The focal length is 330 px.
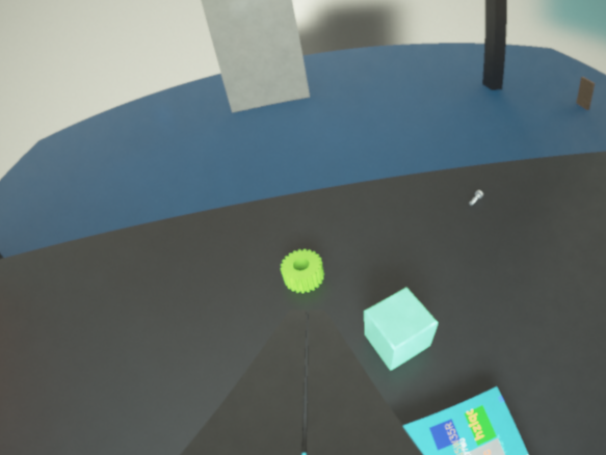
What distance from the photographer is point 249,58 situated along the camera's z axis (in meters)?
2.454

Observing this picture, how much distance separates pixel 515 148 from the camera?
5.671 feet

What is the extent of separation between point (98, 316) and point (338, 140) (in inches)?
74.99

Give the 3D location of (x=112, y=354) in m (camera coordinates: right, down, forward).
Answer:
(-0.192, 0.128, 0.276)

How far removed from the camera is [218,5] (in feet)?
6.961

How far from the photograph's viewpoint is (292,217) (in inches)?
15.29

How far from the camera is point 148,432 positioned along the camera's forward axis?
0.215m

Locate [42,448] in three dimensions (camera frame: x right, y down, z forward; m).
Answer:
(-0.255, 0.214, 0.196)

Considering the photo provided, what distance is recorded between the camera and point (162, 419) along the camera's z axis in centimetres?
22.4

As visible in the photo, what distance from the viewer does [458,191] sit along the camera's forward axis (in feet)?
1.236

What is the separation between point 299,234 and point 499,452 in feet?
0.941

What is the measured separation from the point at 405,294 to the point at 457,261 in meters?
0.099

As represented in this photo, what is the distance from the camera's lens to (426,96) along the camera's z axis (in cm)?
245.1

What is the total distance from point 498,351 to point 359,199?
236 millimetres

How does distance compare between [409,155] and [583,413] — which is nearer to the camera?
[583,413]

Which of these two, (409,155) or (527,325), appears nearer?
(527,325)

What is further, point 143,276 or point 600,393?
point 143,276
